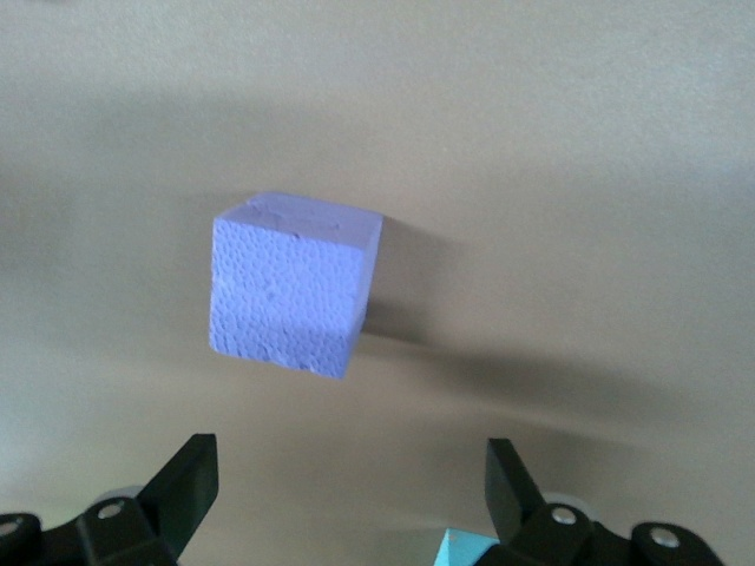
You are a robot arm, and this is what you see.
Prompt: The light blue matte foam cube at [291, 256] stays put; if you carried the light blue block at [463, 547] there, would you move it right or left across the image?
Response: left

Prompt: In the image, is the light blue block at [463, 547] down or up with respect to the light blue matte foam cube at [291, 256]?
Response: down

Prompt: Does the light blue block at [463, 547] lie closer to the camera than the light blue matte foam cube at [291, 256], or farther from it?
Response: farther

